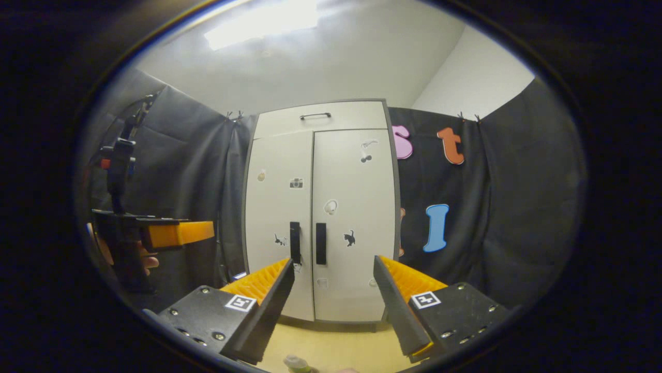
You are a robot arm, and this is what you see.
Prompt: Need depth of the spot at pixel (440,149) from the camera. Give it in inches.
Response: Approximately 32.1 inches.

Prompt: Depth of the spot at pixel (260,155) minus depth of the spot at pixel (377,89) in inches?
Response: Estimated -48.5 inches.

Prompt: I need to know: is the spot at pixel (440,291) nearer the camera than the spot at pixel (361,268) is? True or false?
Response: True.

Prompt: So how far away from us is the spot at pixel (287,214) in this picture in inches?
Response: I'd say 18.9 inches.

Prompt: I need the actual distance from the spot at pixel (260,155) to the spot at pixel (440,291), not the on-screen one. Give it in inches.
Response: Estimated: 24.0 inches.

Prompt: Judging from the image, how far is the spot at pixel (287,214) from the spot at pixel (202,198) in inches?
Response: Roughly 22.9 inches.

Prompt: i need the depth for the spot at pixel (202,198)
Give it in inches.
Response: About 26.6 inches from the camera.

